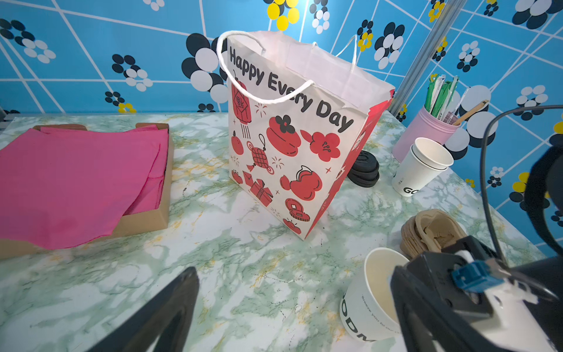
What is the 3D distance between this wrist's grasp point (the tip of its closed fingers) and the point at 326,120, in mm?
166

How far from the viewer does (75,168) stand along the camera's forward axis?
0.330 metres

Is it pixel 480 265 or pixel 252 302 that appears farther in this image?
pixel 252 302

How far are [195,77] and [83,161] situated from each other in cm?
30.9

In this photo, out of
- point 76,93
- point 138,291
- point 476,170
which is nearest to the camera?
point 138,291

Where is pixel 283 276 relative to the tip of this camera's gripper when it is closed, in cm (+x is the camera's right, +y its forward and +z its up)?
(-1.5, 23.2, -12.5)

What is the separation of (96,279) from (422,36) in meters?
1.025

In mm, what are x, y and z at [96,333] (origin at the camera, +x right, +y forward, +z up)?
(-241, 241, -194)

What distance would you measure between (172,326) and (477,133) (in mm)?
857

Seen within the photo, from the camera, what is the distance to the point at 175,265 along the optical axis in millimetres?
304

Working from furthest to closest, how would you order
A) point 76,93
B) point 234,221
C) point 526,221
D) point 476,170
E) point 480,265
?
1. point 476,170
2. point 526,221
3. point 76,93
4. point 234,221
5. point 480,265

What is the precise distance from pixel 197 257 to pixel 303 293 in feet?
0.592

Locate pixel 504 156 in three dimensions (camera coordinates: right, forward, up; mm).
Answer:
(619, 578, 16)

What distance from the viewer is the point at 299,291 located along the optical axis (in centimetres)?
31.7

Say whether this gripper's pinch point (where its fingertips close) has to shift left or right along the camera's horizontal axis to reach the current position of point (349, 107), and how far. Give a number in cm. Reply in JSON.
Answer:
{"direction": "right", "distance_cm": 5.9}

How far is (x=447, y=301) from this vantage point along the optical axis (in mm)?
106

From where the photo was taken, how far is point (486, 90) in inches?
23.73

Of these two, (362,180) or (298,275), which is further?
(362,180)

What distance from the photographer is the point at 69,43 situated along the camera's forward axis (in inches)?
16.29

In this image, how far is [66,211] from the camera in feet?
0.936

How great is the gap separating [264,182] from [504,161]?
71.1cm

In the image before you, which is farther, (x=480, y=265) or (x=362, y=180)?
(x=362, y=180)

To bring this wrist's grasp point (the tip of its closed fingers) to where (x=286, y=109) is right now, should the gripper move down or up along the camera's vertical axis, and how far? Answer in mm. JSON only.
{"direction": "up", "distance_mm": 114}

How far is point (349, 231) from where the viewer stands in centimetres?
41.2

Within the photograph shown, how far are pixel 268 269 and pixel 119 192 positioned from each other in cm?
27.0

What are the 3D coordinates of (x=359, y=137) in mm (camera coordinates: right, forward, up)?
(83, 246, 30)

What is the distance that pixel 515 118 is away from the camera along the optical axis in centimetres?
54.9
